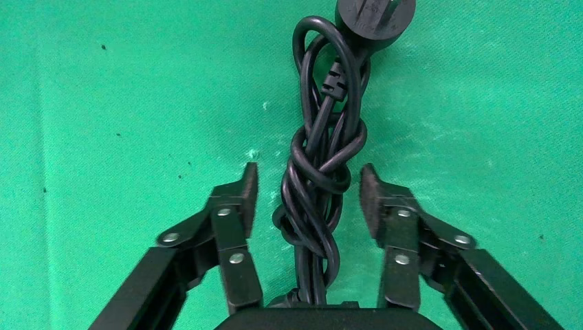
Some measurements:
(1) I'm trying to figure out if the spot at pixel (18, 18) or the spot at pixel (229, 240) is closer to the camera. Which? Return JSON.
Solution: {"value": "spot at pixel (229, 240)"}
(2) Do you think the spot at pixel (29, 45) or the spot at pixel (333, 133) is closer to the camera? Return JSON.
Solution: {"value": "spot at pixel (333, 133)"}
(3) Estimate the camera's range to the spot at pixel (278, 278). (Unit: centimetres) Return JSON.
Solution: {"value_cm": 21}
(4) Give the 3D distance separating the spot at pixel (29, 45) and the spot at pixel (229, 240). (Unit: centimetres) Return JSON.
Solution: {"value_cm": 20}
(5) Distance from camera: which is greater, the spot at pixel (235, 212) or the spot at pixel (368, 79)? Return JSON.
Solution: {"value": "spot at pixel (368, 79)"}
